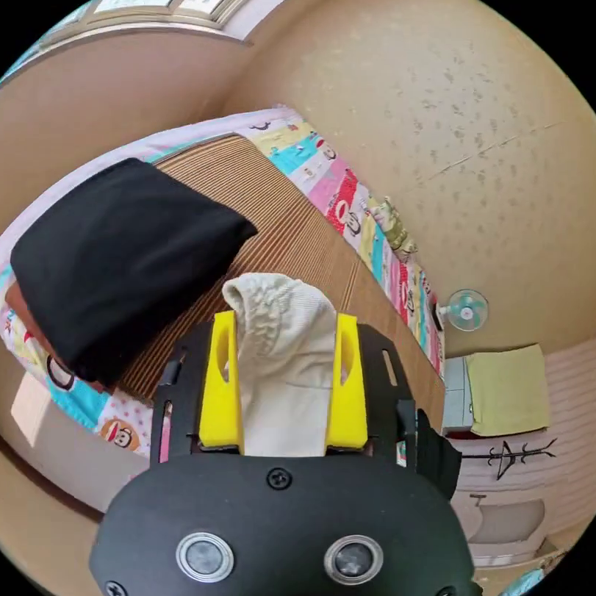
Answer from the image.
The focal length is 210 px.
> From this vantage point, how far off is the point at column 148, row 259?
approx. 0.26 metres
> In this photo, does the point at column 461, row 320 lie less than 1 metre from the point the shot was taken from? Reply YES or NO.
NO
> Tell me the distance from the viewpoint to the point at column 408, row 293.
approx. 1.40 metres
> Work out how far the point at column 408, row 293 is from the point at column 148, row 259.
approx. 1.55 metres
